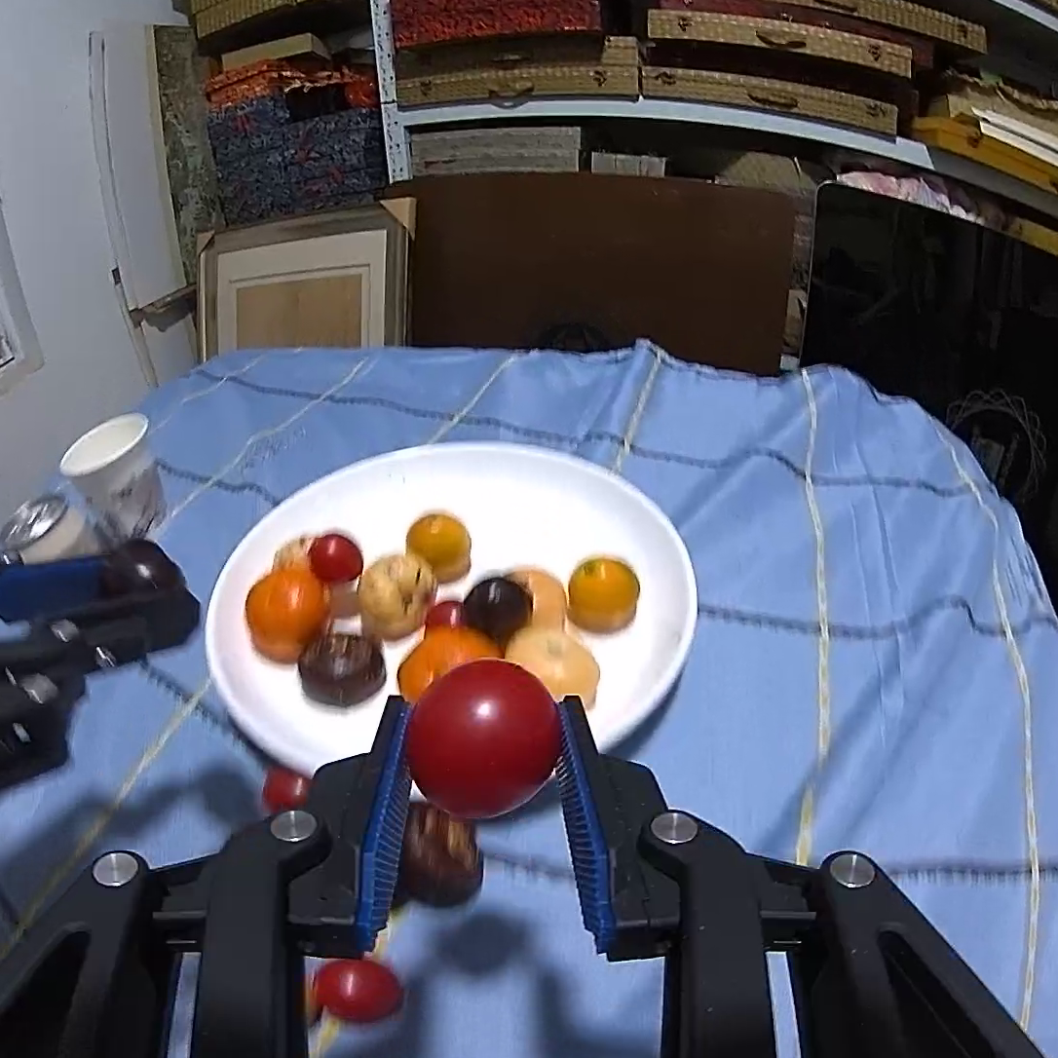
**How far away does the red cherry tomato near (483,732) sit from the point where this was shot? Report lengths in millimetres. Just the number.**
100

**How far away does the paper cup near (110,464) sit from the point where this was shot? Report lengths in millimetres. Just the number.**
348

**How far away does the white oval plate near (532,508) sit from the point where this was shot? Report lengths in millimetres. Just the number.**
384

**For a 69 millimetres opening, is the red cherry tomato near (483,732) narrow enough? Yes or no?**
yes

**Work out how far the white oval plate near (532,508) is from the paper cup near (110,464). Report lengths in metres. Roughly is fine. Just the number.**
0.29

